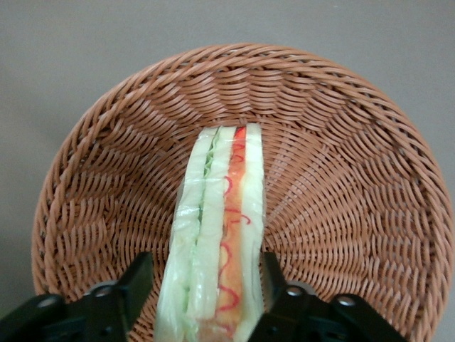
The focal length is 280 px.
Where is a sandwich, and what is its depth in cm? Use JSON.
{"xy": [217, 243], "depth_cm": 14.0}
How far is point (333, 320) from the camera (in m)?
0.102
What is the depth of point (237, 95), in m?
0.203
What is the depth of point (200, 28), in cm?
22.4
